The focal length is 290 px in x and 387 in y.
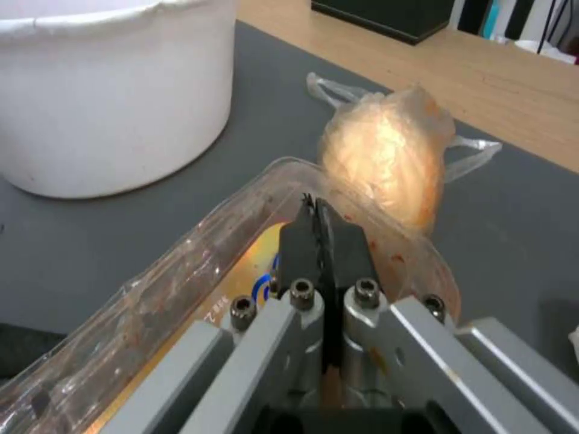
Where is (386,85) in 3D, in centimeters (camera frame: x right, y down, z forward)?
(10.9, -10.8, 33.6)

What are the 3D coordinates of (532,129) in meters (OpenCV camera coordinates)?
(0.231, -0.059, 0.281)

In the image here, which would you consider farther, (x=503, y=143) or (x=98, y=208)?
(x=503, y=143)

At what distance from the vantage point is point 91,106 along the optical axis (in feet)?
0.530

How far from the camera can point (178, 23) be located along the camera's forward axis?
166mm

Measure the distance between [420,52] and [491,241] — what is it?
288 millimetres

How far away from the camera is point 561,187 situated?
0.740ft

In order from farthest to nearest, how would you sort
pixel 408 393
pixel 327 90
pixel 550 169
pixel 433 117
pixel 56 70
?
pixel 327 90 → pixel 550 169 → pixel 433 117 → pixel 56 70 → pixel 408 393

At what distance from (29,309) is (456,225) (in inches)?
9.98

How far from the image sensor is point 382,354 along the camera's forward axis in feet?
0.279

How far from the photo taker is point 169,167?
0.696 feet

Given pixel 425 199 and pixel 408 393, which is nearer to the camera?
pixel 408 393

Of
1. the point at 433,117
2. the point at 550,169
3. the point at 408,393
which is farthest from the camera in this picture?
the point at 550,169

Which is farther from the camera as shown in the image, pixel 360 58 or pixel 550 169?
pixel 360 58

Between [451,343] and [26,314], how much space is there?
193 mm

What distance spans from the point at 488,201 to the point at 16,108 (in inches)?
11.60

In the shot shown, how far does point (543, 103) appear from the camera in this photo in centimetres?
31.5

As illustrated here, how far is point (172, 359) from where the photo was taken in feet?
0.230

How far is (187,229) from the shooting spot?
0.188 meters

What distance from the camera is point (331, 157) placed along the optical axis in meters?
0.179

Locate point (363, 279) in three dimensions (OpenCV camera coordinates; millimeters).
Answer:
(23, 16, 95)

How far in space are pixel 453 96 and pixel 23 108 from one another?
364mm

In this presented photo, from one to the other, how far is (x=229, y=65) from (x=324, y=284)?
17.6cm
